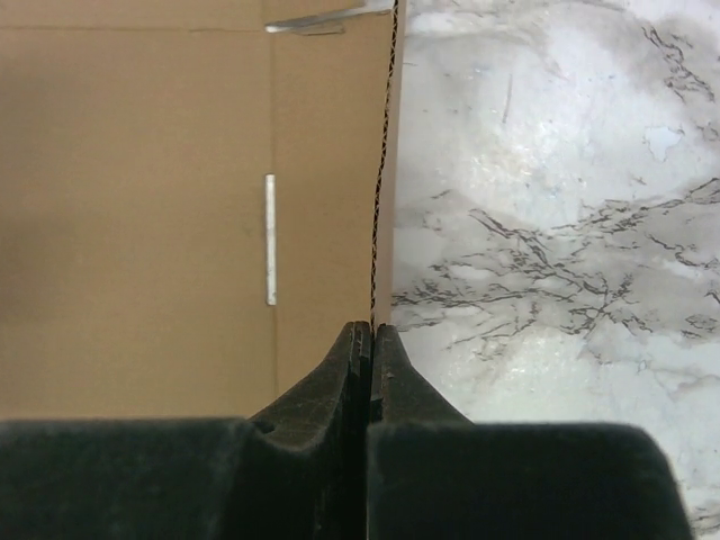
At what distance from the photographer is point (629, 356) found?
217 mm

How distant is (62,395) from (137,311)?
0.060m

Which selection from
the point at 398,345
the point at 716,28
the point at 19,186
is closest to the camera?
the point at 398,345

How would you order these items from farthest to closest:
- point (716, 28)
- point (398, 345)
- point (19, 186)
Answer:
point (19, 186), point (716, 28), point (398, 345)

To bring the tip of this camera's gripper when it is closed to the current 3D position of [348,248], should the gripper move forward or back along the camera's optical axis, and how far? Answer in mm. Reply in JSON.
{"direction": "forward", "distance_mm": 75}

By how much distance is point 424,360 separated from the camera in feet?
0.749

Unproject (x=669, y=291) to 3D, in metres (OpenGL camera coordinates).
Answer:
(0.140, -0.010, -0.211)

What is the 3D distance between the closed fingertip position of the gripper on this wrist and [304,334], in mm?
89

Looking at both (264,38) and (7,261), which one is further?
(7,261)

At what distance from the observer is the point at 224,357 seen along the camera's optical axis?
23.9 cm

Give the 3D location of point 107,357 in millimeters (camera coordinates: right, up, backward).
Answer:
(-122, -42, -244)

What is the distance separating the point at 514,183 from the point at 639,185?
0.055m

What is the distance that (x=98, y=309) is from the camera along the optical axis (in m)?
0.240

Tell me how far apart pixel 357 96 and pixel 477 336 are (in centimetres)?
12.1

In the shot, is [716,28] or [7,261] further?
[7,261]

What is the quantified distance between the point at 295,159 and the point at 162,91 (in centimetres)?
6.6

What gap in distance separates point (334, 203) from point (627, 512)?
0.200m

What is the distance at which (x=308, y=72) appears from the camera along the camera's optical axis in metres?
0.214

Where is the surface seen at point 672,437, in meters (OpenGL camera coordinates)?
(0.149, -0.080, -0.221)

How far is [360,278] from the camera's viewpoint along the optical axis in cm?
22.5

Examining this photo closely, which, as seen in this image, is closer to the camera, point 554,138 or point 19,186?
point 554,138

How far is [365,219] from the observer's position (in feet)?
0.725

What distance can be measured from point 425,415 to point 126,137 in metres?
0.205

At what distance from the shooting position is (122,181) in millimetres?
230

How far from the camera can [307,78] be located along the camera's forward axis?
0.214 meters

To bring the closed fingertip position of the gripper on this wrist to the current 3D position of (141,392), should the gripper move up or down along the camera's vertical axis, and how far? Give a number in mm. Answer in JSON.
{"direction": "down", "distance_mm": 40}

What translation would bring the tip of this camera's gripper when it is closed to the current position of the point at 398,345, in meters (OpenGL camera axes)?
(0.005, 0.001, 0.030)
